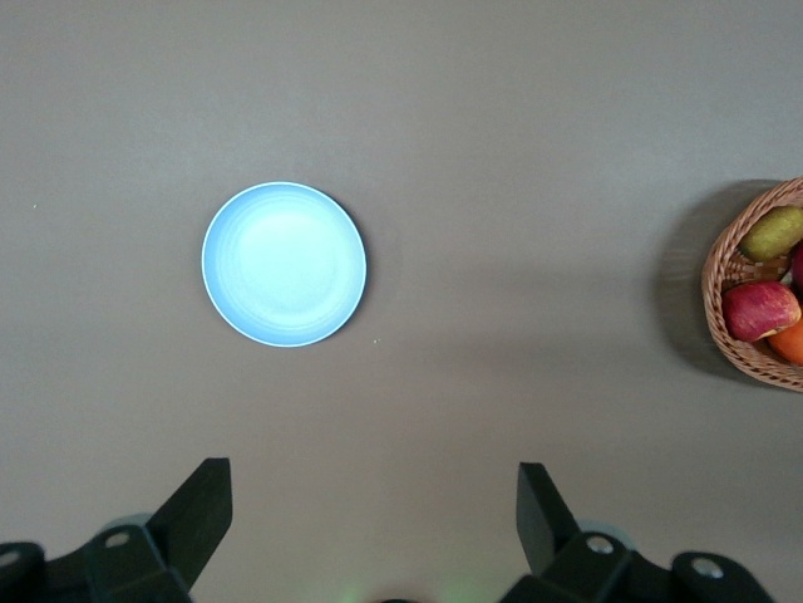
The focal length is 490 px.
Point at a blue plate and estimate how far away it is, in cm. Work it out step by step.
Pixel: (285, 264)
Edge pixels: (201, 265), (366, 265)
Apparent size = 366 − 201 = 165 px
Physical size ≈ 19.9 cm
Distance = focal length × physical size ÷ apparent size = 490 × 19.9 ÷ 165 = 59.1 cm
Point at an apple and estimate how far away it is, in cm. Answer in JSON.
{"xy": [759, 310], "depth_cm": 52.8}
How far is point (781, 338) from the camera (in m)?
0.562
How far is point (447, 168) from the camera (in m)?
0.581
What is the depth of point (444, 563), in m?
0.686
